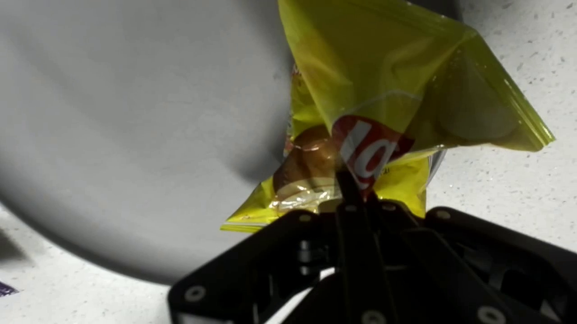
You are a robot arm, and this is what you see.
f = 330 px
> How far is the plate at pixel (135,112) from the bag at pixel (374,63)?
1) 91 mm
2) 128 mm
2
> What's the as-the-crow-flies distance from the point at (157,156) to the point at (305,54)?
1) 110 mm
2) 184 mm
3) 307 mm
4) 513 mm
1
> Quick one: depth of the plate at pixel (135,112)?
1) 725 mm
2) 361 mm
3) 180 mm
3
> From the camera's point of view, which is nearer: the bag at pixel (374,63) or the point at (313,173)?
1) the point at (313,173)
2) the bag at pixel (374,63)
2
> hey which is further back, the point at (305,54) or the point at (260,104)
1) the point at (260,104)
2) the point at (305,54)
1
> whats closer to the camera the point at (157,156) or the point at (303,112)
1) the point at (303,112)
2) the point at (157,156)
1
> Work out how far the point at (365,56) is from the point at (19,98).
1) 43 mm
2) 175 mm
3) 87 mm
2
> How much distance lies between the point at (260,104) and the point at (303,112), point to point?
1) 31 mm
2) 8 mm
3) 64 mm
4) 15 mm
1
